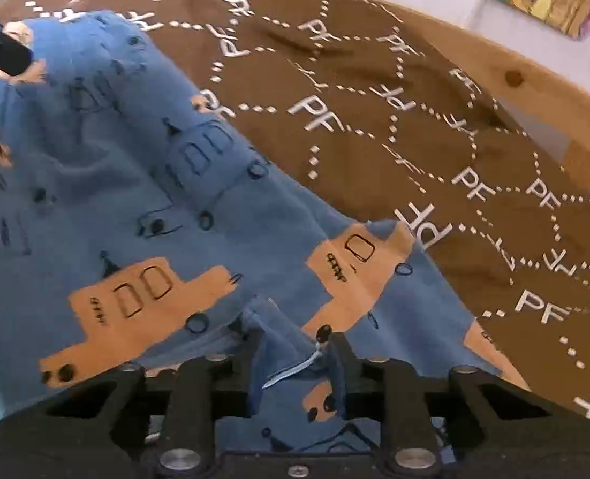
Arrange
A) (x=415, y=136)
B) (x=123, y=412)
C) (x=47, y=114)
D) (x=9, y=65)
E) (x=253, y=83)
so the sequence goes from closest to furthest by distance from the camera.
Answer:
(x=123, y=412)
(x=9, y=65)
(x=47, y=114)
(x=253, y=83)
(x=415, y=136)

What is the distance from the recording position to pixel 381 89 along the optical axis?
0.318m

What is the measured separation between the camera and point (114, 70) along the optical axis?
0.204m

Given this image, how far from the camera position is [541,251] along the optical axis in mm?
270

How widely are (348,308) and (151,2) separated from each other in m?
0.273

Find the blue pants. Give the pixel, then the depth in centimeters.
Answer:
(166, 199), 20.7 centimeters

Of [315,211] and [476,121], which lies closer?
[315,211]

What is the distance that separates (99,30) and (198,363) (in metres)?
0.240

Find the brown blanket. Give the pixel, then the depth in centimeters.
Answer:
(427, 104), 32.2 centimeters

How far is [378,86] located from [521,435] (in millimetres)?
311

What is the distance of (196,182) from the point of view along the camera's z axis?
206 millimetres

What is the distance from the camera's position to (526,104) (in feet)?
1.148

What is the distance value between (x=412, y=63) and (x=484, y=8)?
201mm

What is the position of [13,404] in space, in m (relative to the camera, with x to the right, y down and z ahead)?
(-0.110, 0.063, 0.117)

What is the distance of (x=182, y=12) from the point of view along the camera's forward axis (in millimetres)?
269

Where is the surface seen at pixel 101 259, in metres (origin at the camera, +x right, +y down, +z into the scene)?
(-0.094, 0.009, 0.179)

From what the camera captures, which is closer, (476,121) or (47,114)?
(47,114)

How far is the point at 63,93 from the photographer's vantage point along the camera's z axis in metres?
0.198

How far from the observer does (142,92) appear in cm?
20.3
